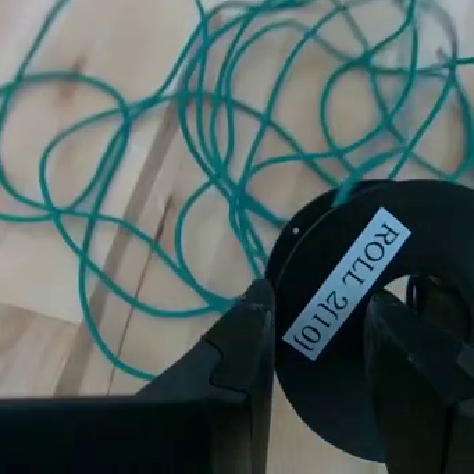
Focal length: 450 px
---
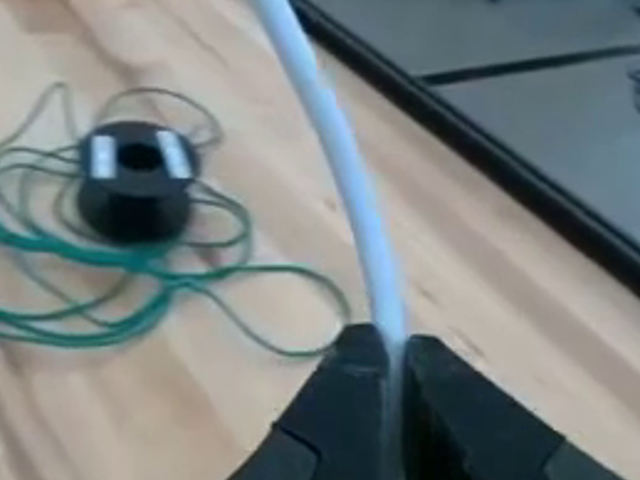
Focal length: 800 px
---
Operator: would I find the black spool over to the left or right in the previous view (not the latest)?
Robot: right
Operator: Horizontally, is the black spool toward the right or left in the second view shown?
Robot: left
